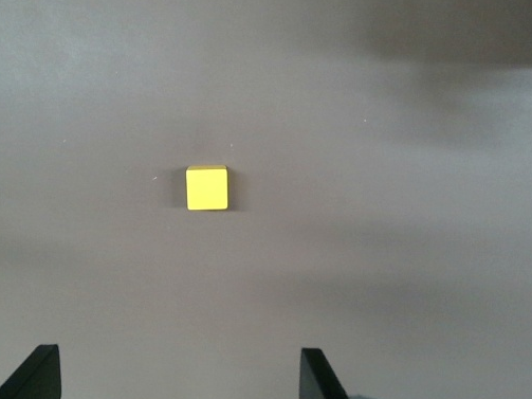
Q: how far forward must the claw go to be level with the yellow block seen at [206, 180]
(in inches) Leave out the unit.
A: 13.6
